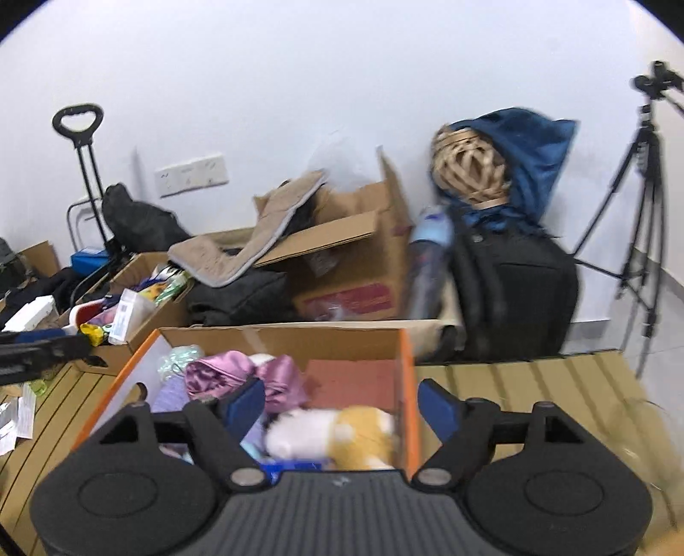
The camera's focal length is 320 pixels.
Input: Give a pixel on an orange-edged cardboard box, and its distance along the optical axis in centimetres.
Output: (406,385), 27.2 centimetres
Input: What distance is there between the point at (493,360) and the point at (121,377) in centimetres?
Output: 46.1 centimetres or so.
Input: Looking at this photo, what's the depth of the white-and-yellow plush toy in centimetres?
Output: 25.3 centimetres from the camera.
